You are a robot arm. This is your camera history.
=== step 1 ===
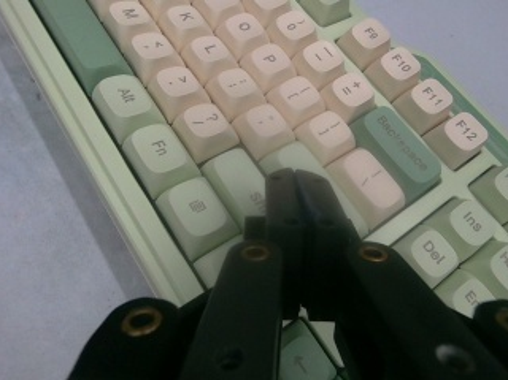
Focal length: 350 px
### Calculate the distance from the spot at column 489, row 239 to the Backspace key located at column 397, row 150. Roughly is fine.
approximately 44 millimeters

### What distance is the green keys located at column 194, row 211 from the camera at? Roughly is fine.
approximately 104 millimeters

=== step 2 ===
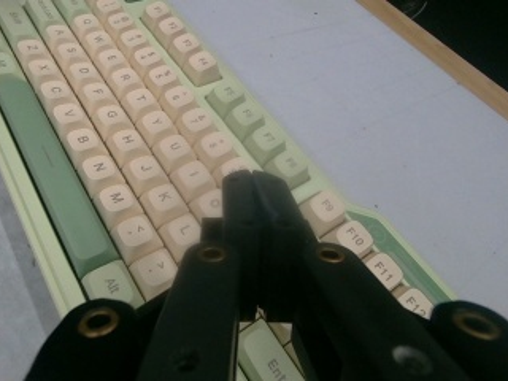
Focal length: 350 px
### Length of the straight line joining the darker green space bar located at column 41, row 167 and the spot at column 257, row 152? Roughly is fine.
approximately 104 millimeters

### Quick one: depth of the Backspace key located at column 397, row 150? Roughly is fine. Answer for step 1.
approximately 122 millimeters

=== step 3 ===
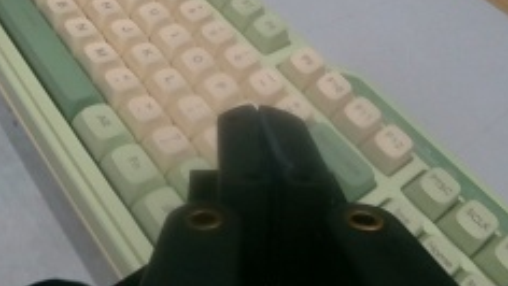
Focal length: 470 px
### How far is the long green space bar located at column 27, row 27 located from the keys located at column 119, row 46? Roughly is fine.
approximately 43 millimeters

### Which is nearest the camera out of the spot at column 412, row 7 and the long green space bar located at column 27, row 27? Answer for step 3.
the long green space bar located at column 27, row 27

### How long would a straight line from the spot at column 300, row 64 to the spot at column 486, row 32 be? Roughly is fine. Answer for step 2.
approximately 1582 millimeters

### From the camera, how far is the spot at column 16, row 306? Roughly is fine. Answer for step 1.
approximately 109 millimeters

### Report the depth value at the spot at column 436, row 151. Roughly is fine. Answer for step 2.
approximately 284 millimeters

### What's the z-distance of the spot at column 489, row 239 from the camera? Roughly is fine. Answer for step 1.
approximately 116 millimeters

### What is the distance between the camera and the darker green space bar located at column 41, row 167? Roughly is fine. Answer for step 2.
approximately 148 millimeters

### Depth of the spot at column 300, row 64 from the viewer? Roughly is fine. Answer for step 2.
approximately 302 millimeters

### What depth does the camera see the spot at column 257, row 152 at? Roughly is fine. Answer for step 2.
approximately 183 millimeters

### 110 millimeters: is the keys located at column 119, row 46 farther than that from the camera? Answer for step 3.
yep

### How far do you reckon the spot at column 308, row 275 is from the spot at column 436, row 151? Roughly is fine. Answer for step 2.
approximately 255 millimeters

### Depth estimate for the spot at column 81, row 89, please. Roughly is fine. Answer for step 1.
approximately 124 millimeters

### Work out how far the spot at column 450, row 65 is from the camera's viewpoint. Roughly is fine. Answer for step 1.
approximately 211 millimeters

